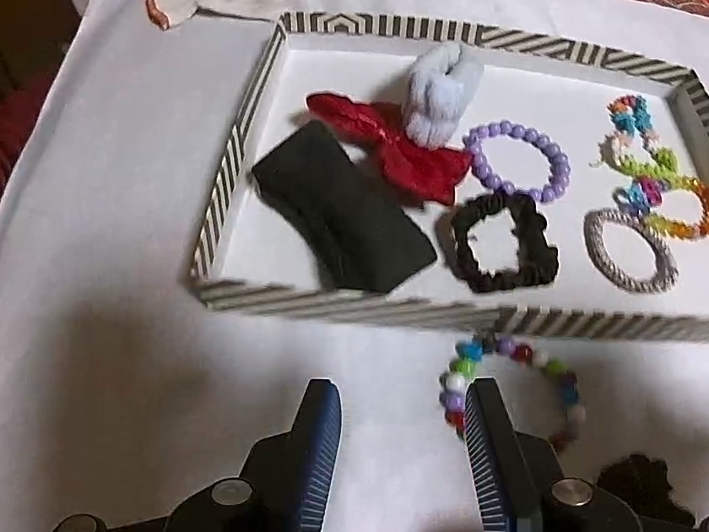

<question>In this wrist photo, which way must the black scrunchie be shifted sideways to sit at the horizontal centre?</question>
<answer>Left</answer>
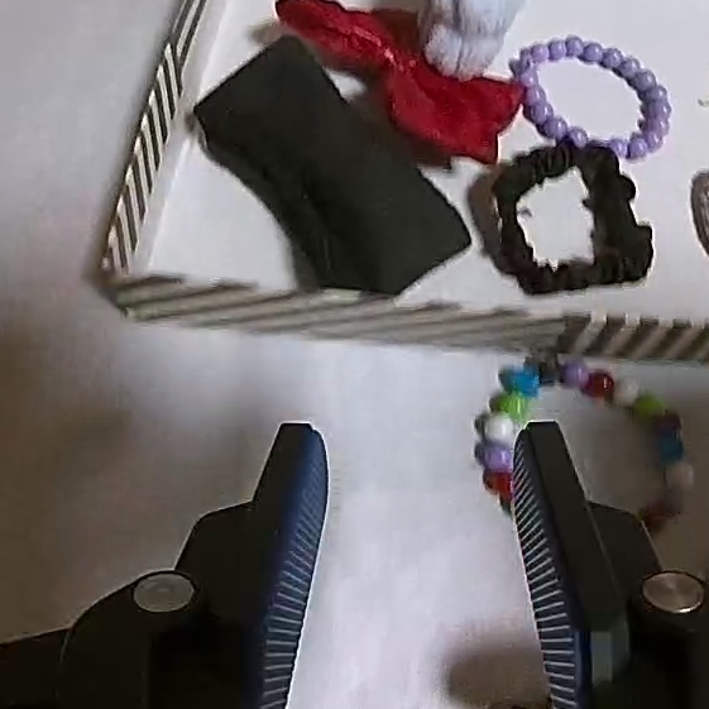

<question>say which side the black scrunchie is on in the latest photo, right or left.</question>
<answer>Right</answer>
